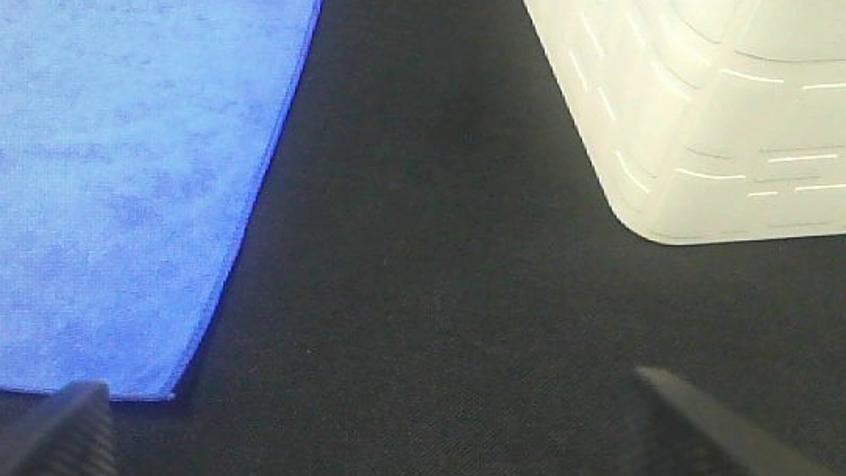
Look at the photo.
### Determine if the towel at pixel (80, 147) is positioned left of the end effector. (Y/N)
Y

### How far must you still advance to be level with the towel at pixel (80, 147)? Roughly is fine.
33 cm

